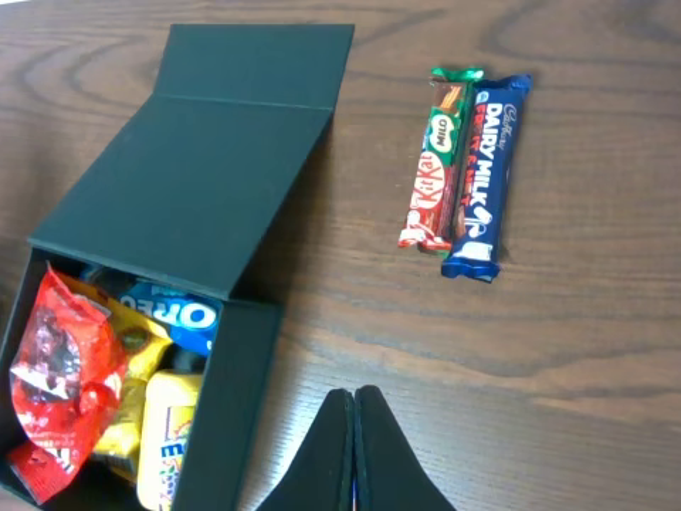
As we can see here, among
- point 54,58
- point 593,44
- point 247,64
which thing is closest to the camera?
point 593,44

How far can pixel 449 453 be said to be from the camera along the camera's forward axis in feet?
1.019

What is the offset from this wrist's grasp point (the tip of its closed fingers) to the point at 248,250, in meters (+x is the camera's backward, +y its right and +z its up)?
(-0.215, -0.063, 0.038)

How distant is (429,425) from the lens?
31.8cm

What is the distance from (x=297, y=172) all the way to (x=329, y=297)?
98mm

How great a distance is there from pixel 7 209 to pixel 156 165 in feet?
0.816

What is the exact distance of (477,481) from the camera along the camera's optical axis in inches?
11.87

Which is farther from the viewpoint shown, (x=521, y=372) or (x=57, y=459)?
(x=57, y=459)

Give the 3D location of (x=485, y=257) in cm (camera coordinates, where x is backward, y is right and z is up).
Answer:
(-30.1, 9.6, -0.1)

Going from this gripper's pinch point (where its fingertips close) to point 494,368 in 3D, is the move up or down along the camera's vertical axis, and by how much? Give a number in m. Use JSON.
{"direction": "down", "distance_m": 0.041}

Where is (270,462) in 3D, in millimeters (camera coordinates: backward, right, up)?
(-357, -54, -160)

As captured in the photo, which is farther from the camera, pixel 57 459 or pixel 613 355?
pixel 57 459

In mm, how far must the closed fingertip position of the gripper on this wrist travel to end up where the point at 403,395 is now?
245

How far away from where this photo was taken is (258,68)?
412 mm

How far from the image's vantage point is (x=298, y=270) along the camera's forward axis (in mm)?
371

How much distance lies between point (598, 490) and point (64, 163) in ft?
1.813

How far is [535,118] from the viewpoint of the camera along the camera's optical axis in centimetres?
32.1

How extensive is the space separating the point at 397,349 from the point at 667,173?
0.210 m

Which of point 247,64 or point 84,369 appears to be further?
point 247,64

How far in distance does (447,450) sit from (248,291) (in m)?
0.195

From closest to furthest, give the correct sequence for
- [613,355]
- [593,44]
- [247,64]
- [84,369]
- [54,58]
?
[613,355], [593,44], [84,369], [247,64], [54,58]

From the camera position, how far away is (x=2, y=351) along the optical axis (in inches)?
14.31

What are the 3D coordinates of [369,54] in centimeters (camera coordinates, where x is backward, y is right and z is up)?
(-37.6, 2.4, 16.5)

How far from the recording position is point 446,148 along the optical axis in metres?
0.320

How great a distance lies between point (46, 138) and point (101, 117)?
8.0cm

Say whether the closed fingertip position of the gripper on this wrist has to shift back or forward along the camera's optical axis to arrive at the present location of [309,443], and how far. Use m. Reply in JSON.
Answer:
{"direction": "back", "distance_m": 0.026}

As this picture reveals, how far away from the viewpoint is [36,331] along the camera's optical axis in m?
0.359
